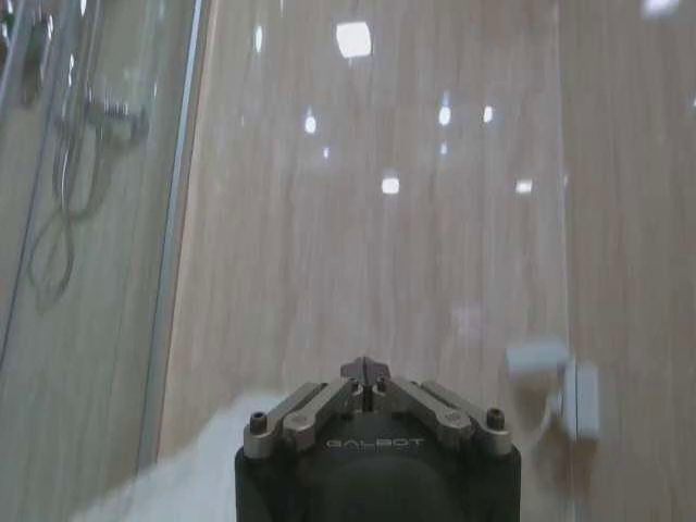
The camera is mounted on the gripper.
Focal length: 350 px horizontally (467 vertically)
Q: distance point (395, 272) and point (286, 328)
[cm] Return JSON.
A: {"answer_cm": 23.8}
Q: distance point (484, 132) and point (449, 171)
[cm] Return JSON.
A: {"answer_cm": 9.4}
Q: distance point (437, 44) and point (529, 37)
[cm] Return JSON.
A: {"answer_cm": 18.3}
Q: Distance of point (437, 44) from the lens? [cm] Return JSON.
A: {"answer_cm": 76.4}
Q: What's the camera's distance to point (484, 132)? [cm] Return JSON.
A: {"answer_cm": 72.8}
Q: Give the depth of point (529, 37) relative to the camera. [cm] Return JSON.
A: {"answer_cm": 72.7}
Q: I'd like the distance from the camera to point (395, 272). [cm] Return JSON.
A: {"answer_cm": 71.4}
